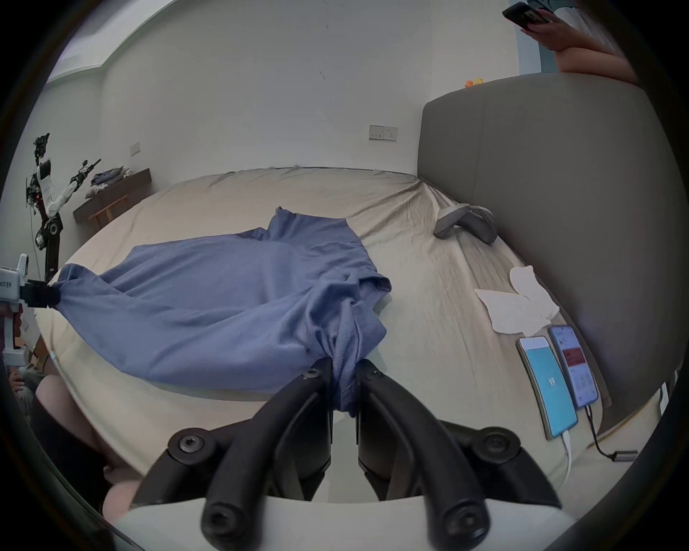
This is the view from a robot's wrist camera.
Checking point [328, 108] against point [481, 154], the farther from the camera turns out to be point [328, 108].
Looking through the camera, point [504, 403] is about 0.152 meters away.
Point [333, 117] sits 1.012 meters from the camera.
